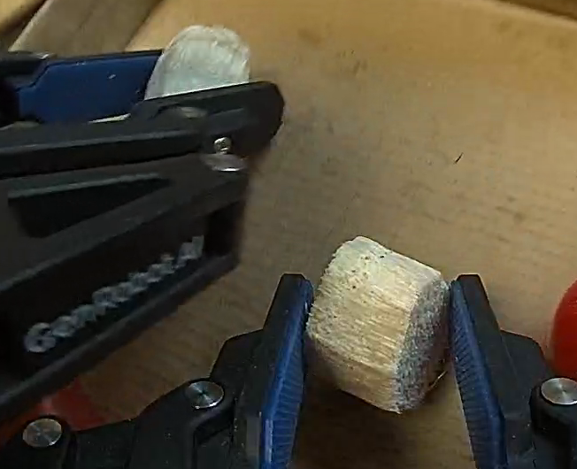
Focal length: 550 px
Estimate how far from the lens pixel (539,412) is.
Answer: 73 mm
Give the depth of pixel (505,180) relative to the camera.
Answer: 136 mm
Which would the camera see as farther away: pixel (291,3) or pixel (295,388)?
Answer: pixel (291,3)
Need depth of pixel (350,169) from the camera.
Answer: 150 mm
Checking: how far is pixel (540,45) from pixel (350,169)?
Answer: 71 mm
